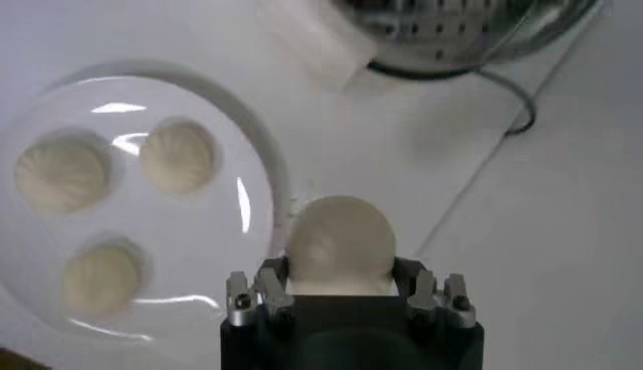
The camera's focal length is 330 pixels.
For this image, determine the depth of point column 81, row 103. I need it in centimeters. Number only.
37.8

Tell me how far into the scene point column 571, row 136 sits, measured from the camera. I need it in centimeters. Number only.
54.5

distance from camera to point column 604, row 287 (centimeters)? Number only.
63.8

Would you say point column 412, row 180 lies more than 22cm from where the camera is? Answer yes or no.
yes

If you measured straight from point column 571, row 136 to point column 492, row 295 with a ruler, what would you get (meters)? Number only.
0.300

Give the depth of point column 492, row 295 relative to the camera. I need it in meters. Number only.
0.578

